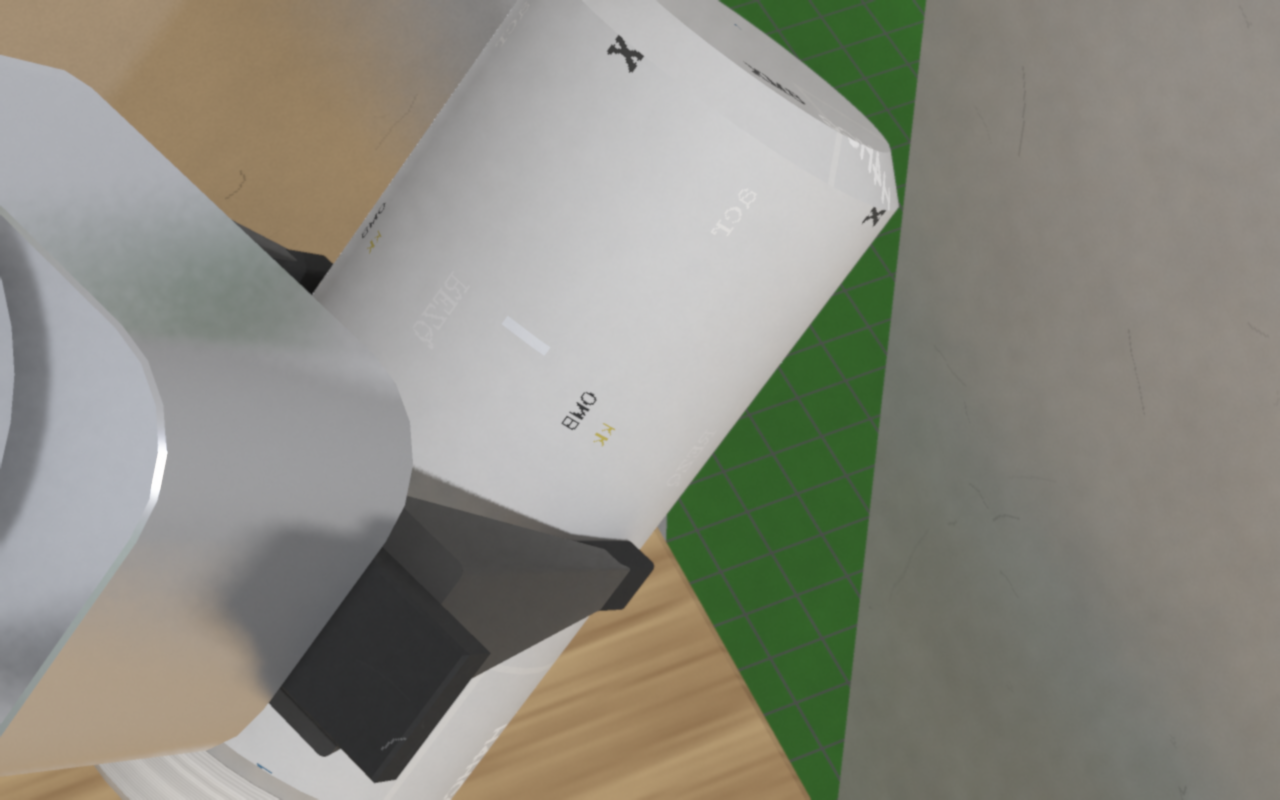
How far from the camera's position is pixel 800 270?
15.41 inches

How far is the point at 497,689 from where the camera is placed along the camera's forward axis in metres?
0.413

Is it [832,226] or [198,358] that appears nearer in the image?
[198,358]

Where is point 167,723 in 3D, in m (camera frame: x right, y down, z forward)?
(-0.053, 0.036, 0.310)

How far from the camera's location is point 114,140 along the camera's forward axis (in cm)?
32.9

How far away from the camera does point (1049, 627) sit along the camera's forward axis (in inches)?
30.71

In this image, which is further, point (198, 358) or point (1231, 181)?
point (1231, 181)

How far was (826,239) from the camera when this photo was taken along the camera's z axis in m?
0.391

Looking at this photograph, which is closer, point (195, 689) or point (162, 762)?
point (195, 689)

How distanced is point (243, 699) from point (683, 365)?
96 mm

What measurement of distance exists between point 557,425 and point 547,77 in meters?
0.049

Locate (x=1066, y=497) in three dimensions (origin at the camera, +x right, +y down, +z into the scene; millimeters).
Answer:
(114, 26, 738)

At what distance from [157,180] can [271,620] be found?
0.055 metres

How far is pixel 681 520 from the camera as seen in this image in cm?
165.0

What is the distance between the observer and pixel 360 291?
0.400 m

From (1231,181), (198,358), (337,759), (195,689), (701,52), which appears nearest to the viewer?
(198,358)

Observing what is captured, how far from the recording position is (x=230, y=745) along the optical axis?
0.405m

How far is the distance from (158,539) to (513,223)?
4.60 inches

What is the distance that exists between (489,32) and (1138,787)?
0.286 metres

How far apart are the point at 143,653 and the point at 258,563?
0.052ft

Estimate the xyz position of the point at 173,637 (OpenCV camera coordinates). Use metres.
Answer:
(-0.050, 0.026, 0.297)

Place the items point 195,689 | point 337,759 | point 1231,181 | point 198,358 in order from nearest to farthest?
point 198,358 → point 195,689 → point 337,759 → point 1231,181

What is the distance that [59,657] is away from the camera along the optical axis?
28.1 cm
